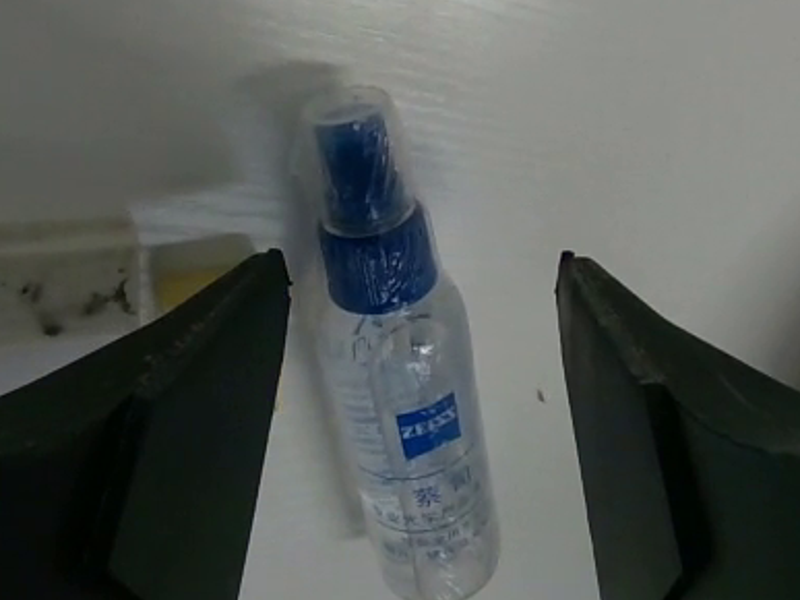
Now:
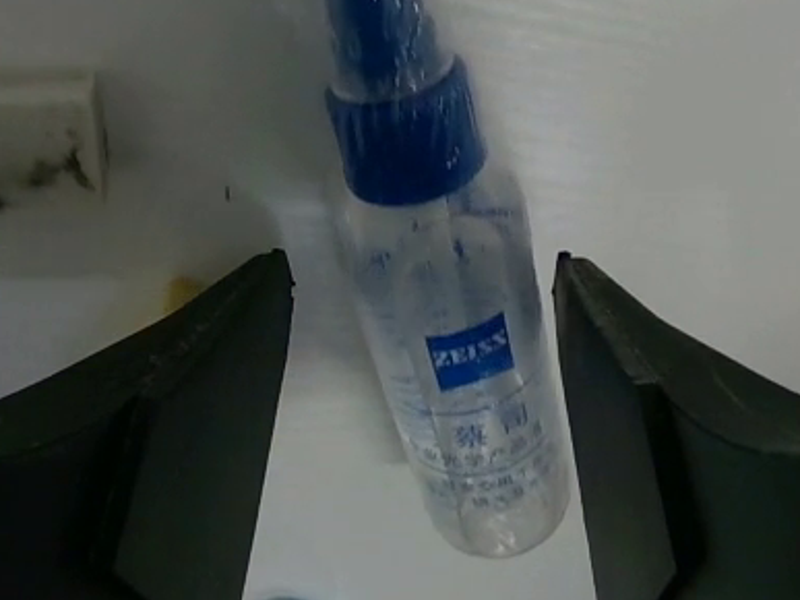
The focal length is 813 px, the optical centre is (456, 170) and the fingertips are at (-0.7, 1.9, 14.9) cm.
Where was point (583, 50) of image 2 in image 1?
[505, 186]
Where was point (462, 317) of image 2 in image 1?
[417, 399]
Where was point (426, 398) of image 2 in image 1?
[393, 466]
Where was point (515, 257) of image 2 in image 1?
[460, 350]
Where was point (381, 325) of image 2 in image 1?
[353, 410]
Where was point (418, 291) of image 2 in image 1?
[387, 378]
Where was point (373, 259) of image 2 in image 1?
[351, 356]
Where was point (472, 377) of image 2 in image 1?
[429, 446]
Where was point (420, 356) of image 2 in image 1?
[390, 431]
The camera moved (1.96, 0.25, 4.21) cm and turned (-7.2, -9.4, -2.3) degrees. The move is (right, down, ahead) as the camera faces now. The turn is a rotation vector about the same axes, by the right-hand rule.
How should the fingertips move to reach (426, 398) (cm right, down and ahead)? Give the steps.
Match in image 1: (393, 466)
Lens distortion: small
With the camera's turn undone = (393, 466) rotated by (7.2, 9.4, 2.3) degrees = (517, 355)
Disparity in x = 517 - 426 = 91 px
Pixels from centre = 517 - 456 = 61 px
Depth = (focal length × move right - pixels from centre × move ahead) / disparity = (813 × 1.96 - 61 × 4.21) / 91 = (1593.48 - 256.81) / 91 = 1336.67 / 91 = 14.7 cm
Right of the camera = (x - centre x) × depth / focal length = (426 - 456) × 14.7 / 813 = -0.5 cm
Down from the camera = (y - centre y) × depth / focal length = (398 - 170) × 14.7 / 813 = 4.1 cm
Offset = (right, down, depth) - fingertips = (-0.5, 4.1, 14.7) - (-0.7, 1.9, 14.9) = (0.2, 2.2, -0.2) cm
Would closing now pinch that exact spot? maybe
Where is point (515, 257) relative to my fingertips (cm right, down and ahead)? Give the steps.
Match in image 1: (460, 350)
Lens distortion: small
With the camera's turn undone = (460, 350) rotated by (7.2, 9.4, 2.3) degrees = (588, 249)
Disparity in x = 588 - 515 = 73 px
Pixels from centre = 588 - 456 = 132 px
Depth = (focal length × move right - pixels from centre × move ahead) / disparity = (813 × 1.96 - 132 × 4.21) / 73 = (1593.48 - 555.72) / 73 = 1037.76 / 73 = 14.2 cm
Right of the camera = (x - centre x) × depth / focal length = (515 - 456) × 14.2 / 813 = 1.0 cm
Down from the camera = (y - centre y) × depth / focal length = (257 - 170) × 14.2 / 813 = 1.5 cm
Offset = (right, down, depth) - fingertips = (1.0, 1.5, 14.2) - (-0.7, 1.9, 14.9) = (1.7, -0.4, -0.7) cm
Would closing now pinch that exact spot? yes
